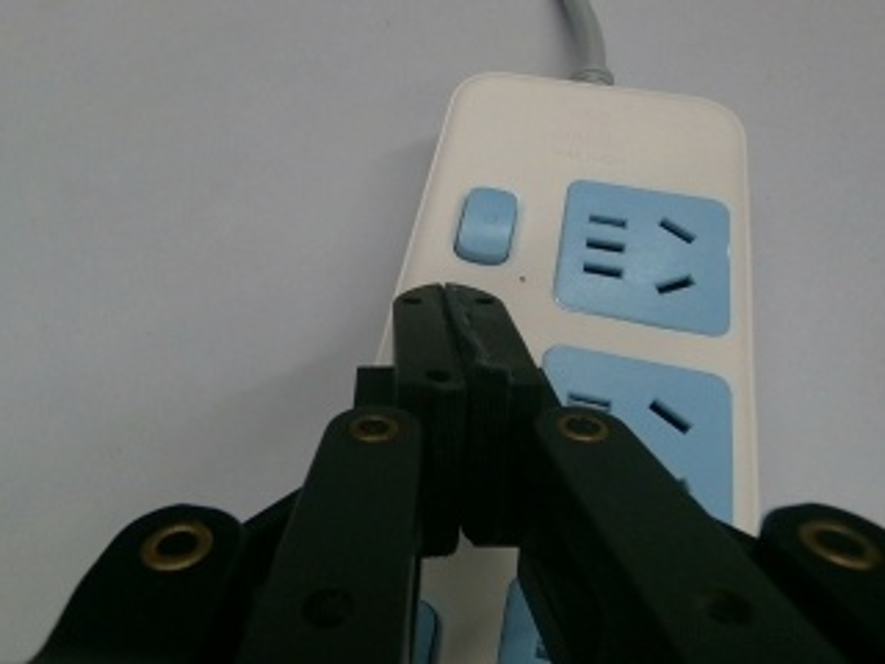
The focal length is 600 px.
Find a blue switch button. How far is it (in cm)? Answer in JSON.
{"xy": [488, 222], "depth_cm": 12.7}
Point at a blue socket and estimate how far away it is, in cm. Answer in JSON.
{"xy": [645, 255], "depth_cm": 12.3}
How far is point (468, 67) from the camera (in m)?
0.195
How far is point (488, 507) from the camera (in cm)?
8.1
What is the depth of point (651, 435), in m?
0.106
